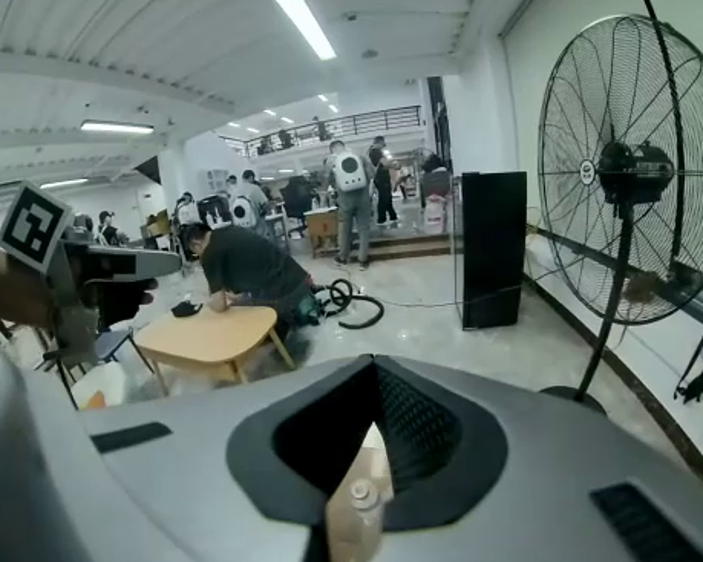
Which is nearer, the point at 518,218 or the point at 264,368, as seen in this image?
the point at 518,218

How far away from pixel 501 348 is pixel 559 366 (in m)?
0.392

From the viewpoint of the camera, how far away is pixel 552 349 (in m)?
1.202

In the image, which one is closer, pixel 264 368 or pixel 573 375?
pixel 573 375

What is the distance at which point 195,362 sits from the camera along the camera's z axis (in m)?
1.068

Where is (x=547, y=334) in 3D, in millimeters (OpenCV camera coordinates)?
(1369, 429, 1329)

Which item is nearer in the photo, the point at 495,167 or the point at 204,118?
the point at 495,167

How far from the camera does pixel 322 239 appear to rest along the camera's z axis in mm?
3982

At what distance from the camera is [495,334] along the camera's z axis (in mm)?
1504

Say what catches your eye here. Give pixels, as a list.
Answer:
- fan [640, 169]

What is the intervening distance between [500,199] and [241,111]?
14.807 ft

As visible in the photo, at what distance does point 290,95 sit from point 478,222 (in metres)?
3.793

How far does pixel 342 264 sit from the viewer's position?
137.44 inches

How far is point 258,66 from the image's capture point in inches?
91.98

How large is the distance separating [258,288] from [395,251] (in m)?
2.313

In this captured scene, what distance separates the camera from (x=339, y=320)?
211.6 cm

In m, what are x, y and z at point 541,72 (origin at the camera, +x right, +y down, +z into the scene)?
(1.629, -1.771, 1.132)

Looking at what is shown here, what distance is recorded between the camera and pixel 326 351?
176.6 centimetres
